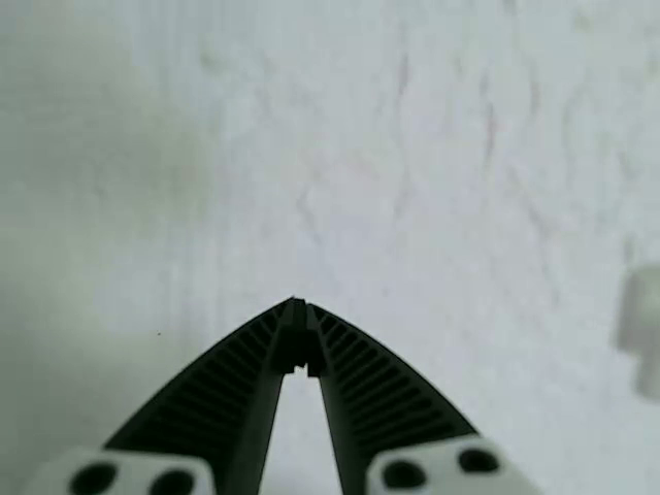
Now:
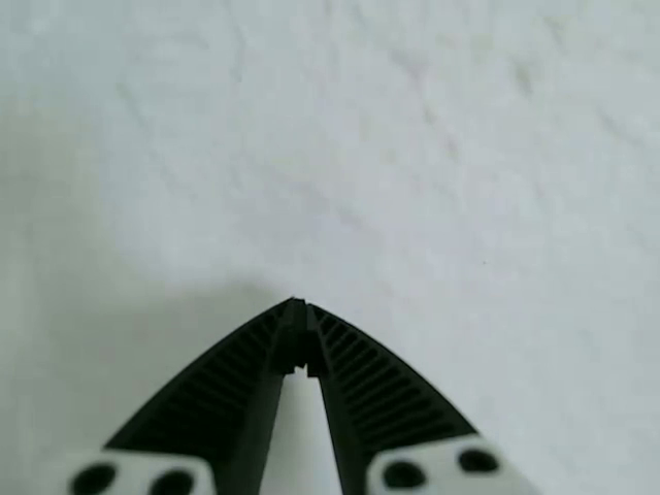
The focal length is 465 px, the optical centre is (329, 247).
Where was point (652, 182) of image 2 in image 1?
out of view
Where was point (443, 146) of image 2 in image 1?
[550, 294]
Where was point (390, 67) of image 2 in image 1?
[525, 224]
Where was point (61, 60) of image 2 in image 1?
[251, 171]
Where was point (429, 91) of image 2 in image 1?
[551, 249]
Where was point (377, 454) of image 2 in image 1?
on the gripper
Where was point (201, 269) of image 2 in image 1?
hidden
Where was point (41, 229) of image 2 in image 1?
[232, 307]
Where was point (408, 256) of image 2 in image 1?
[503, 367]
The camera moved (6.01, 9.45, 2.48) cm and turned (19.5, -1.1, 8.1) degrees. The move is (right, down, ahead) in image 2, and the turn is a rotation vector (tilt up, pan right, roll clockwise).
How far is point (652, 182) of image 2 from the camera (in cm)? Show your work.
Same point in image 1: out of view, so can't triangulate
Estimated depth ~ 13.5 cm
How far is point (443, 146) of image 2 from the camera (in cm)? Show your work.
Same point in image 1: (550, 294)
Lens distortion: small
Corrected for the turn = (550, 294) rotated by (-19.5, 1.1, -8.1) degrees = (598, 430)
Shift in y = 430 - 146 = 284 px
Pixels from centre = 430 - 247 = 183 px
Depth = (focal length * move down - pixels from centre * move ahead) / shift = (465 * 9.45 - 183 * 2.48) / 284 = (4394.25 - 453.84) / 284 = 3940.41 / 284 = 13.9 cm
